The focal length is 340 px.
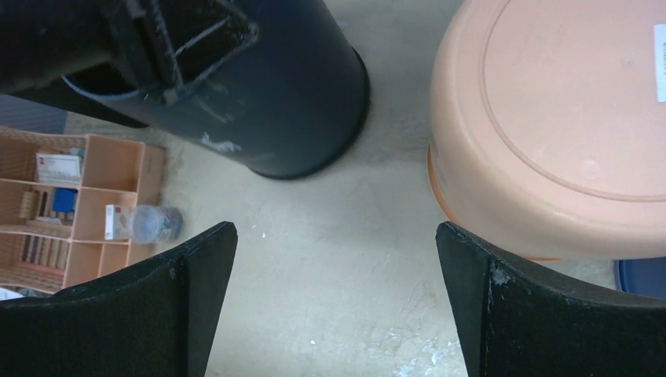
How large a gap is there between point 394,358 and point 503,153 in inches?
13.07

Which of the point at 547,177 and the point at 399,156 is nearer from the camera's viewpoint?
the point at 547,177

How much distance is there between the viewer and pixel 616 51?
0.176 metres

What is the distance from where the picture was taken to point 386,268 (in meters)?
0.444

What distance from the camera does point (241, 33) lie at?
0.236 m

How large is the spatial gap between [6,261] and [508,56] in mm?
867

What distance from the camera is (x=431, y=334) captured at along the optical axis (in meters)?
0.417

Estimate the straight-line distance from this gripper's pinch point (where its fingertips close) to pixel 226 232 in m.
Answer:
0.046

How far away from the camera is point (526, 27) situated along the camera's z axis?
0.191 m

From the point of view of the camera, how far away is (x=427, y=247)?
0.431m

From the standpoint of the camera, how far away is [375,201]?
1.507 ft

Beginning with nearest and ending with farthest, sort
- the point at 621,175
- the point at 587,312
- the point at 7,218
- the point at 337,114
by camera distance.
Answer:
the point at 587,312 < the point at 621,175 < the point at 337,114 < the point at 7,218

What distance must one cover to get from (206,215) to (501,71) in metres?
0.472

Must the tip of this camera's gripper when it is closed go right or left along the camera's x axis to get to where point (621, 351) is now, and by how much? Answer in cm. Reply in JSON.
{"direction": "right", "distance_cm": 4.9}

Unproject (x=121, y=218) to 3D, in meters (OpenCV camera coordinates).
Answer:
(-0.346, 0.041, 0.533)

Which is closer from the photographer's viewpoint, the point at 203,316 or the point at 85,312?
the point at 85,312

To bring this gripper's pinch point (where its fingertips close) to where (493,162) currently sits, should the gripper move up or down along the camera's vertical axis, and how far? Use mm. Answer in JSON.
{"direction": "up", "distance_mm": 33}

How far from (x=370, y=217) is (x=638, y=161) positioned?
0.314 meters

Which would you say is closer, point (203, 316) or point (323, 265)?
point (203, 316)

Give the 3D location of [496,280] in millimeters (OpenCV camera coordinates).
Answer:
(44, 24, 93)

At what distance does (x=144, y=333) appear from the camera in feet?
0.262

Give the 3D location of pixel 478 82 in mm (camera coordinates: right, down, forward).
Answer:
(81, -64, 195)

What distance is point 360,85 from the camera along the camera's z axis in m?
0.453

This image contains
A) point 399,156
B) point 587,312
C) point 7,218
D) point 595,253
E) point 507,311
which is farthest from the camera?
point 7,218

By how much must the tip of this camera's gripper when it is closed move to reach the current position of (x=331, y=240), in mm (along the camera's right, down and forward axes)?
(-10, 50, 322)

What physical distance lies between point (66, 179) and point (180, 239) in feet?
0.764

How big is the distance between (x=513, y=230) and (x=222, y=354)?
454 mm
